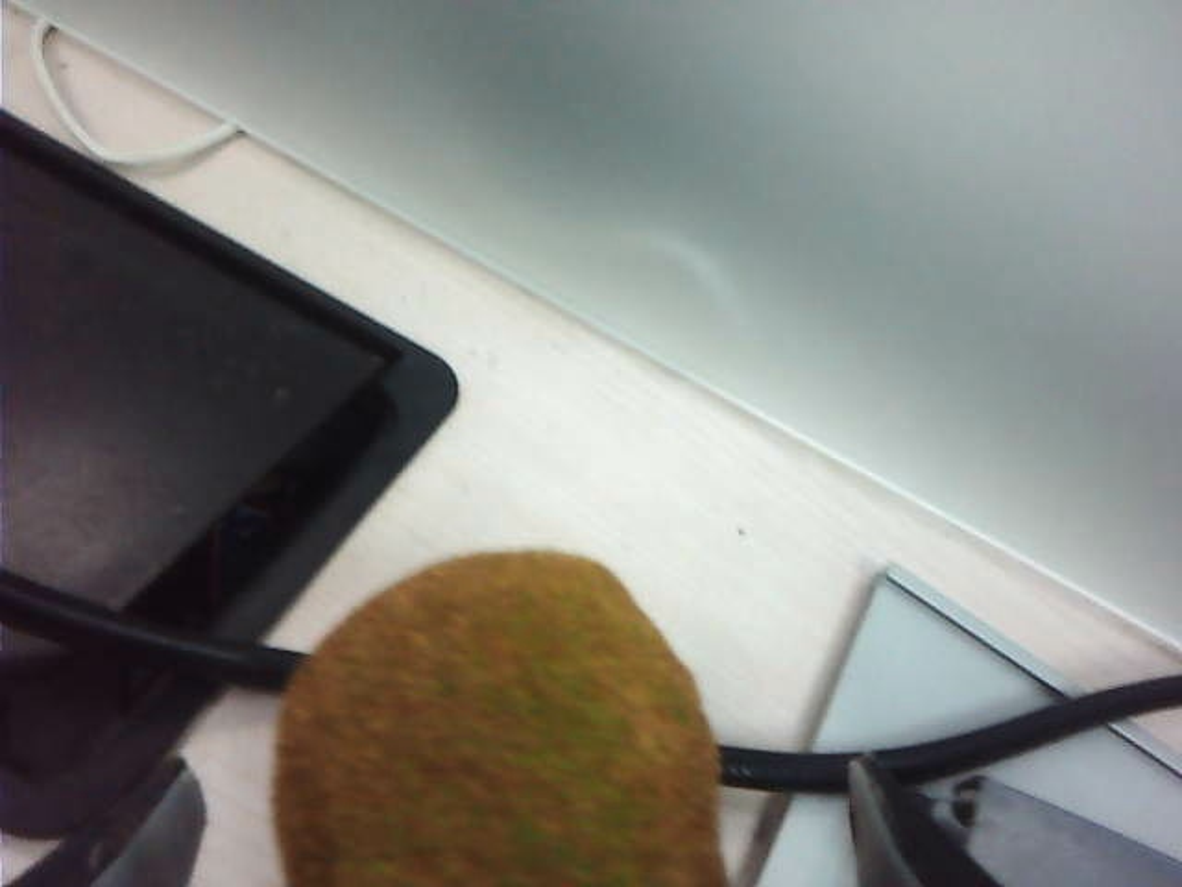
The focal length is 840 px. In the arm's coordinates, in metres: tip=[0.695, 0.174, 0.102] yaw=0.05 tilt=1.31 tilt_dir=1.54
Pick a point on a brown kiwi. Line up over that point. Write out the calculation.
Brown kiwi: pixel (499, 729)
Spot straight below the gripper: (523, 767)
Error right in the image ≈ -0.003 m
Error up in the image ≈ 0.003 m
Image right, in the arm's axes = (cos(yaw), sin(yaw)) = (cos(0.05), sin(0.05)) = (0.999, 0.050)
Image up, in the arm's axes = (-sin(yaw), cos(yaw)) = (-0.050, 0.999)
Move = error right × image right + error up × image up = -0.003 × (0.999, 0.050) + 0.003 × (-0.050, 0.999) = (-0.003, 0.003) m
Target = tip + move = (0.695, 0.174) + (-0.003, 0.003) = (0.692, 0.177) m
Distance to move = √((-0.003)² + 0.003²) = 0.004 m
Already lined up (within 0.02 m)? 0.004 < 0.02, so yes
